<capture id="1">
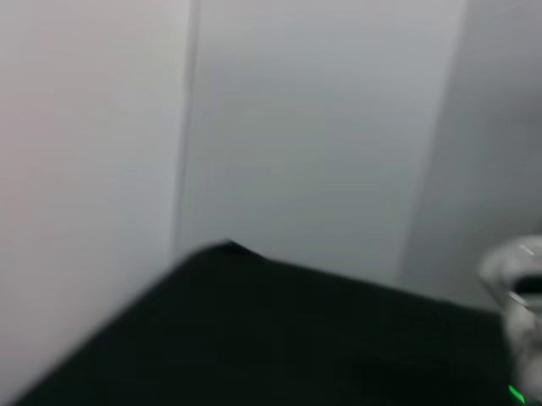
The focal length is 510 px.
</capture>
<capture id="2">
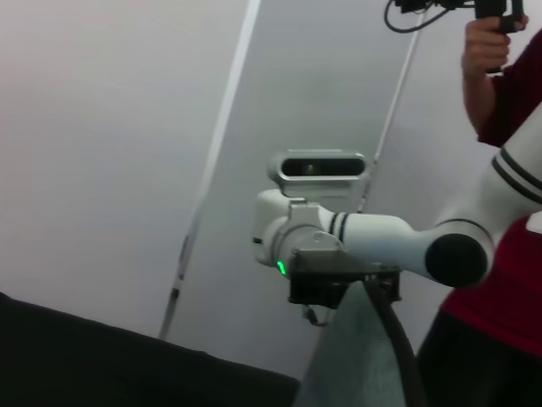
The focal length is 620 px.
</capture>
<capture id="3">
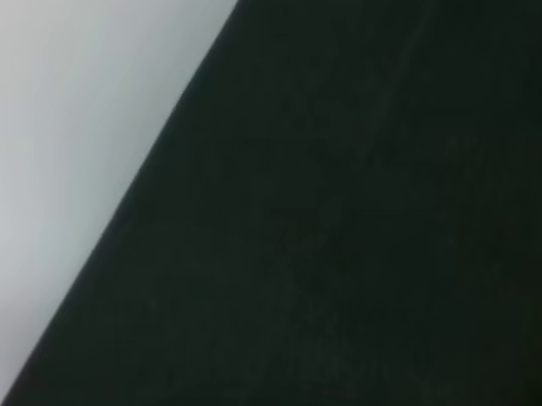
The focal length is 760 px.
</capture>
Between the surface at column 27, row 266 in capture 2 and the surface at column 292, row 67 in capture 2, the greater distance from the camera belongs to the surface at column 292, row 67 in capture 2.
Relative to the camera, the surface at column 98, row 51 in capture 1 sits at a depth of 60.4 cm.
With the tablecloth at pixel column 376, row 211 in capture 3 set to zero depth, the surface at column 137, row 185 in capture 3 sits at 5.0 cm.
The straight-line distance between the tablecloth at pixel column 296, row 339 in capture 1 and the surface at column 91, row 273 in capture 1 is 28.5 cm.
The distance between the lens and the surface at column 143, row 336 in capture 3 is 33.4 cm.
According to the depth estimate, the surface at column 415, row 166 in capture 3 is 33.1 cm from the camera.
